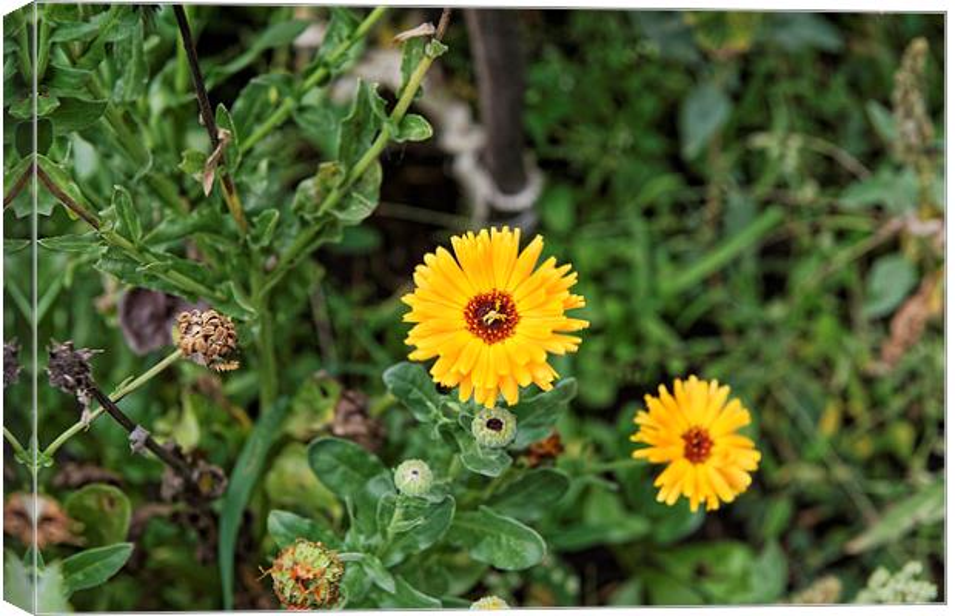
the yellow flower disc @ (492, 314) span across: 5.6 cm
the smaller yellow marigold flower @ (696, 442) breadth: 4.5 cm
measured distance the green leaf @ (245, 488) to the thin brown stem @ (147, 441): 7.9 cm
